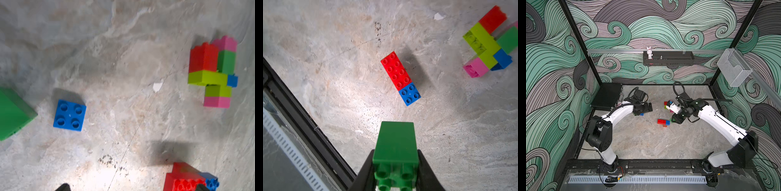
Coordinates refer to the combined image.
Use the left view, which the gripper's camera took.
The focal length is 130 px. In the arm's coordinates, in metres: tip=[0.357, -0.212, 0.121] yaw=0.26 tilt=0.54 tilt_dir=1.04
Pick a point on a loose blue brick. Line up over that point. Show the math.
Loose blue brick: at (69, 115)
Spot straight below the gripper: (104, 142)
Gap right in the picture: about -0.044 m
Gap up in the picture: about 0.043 m
Picture right, in the arm's axes = (cos(yaw), sin(yaw)) = (cos(0.26), sin(0.26)) = (0.966, 0.257)
Picture up, in the arm's axes = (-sin(yaw), cos(yaw)) = (-0.257, 0.966)
Move = gap right * picture right + gap up * picture up = -0.044 * (0.966, 0.257) + 0.043 * (-0.257, 0.966) = (-0.054, 0.030) m
Target = tip + move = (0.357, -0.212) + (-0.054, 0.030) = (0.303, -0.182) m
Distance to move = sqrt((-0.054)^2 + 0.030^2) = 0.062 m
Lined up already (within 0.02 m)? 0.062 >= 0.02, so no
